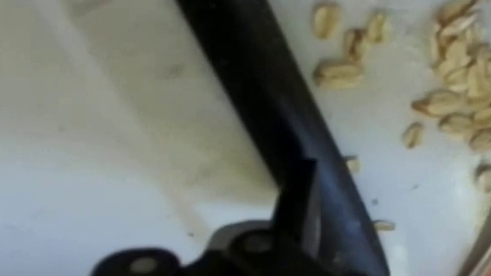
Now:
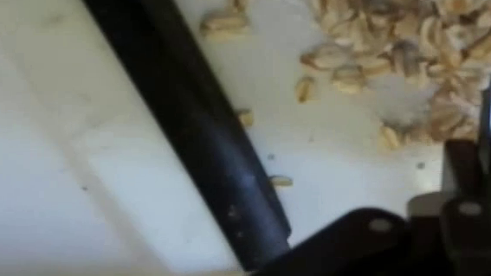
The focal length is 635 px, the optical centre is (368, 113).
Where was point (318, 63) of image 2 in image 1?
[430, 109]
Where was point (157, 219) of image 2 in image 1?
hidden
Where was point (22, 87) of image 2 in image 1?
[137, 135]
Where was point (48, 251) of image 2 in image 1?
out of view
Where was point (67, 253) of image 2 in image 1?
out of view
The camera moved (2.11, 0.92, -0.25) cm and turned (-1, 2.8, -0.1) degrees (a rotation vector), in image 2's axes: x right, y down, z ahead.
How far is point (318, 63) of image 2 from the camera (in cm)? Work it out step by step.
Match in image 1: (430, 109)
Lens distortion: small
Without the rotation = (430, 109) rotated by (1, -2.8, 0.1) degrees = (399, 98)
Parallax in x = 399 − 318 = 81 px
Pixels from centre = 399 − 368 = 31 px
Depth = (focal length × move right − pixels from centre × move ahead) / parallax = (635 × 2.11 − 31 × (-0.25)) / 81 = (1339.85 − (-7.75)) / 81 = 1347.6 / 81 = 16.6 cm
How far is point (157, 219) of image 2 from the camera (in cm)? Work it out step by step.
Match in image 1: hidden, so can't triangulate
Estimated depth ≈ 18.0 cm
